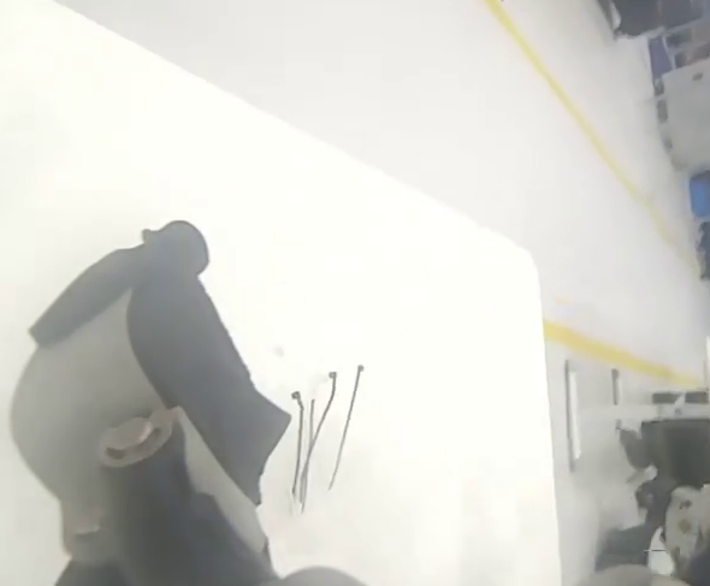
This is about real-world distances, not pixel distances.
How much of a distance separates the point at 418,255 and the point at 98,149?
0.989 ft

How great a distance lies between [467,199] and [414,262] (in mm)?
1494

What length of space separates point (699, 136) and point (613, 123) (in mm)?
1680

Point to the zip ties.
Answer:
[319,425]

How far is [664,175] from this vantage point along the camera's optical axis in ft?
15.36

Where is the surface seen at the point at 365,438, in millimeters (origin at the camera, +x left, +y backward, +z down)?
(-15, -470, 121)

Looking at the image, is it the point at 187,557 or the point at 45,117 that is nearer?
the point at 187,557

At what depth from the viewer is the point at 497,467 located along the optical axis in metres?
0.62

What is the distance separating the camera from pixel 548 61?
2.77 metres

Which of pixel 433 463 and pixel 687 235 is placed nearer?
pixel 433 463

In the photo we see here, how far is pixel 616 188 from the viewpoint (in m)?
3.42

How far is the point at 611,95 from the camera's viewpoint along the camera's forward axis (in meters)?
3.69

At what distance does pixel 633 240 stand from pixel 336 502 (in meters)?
3.76

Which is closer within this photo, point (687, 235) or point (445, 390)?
point (445, 390)

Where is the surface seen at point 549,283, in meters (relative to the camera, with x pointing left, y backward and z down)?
(-0.922, -2.376, -0.045)

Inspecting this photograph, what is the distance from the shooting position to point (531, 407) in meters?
0.70

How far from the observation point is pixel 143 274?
11.0cm

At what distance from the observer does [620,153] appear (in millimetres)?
3613
